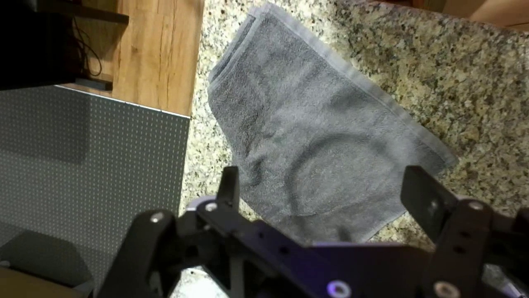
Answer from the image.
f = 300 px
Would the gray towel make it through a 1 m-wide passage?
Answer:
yes
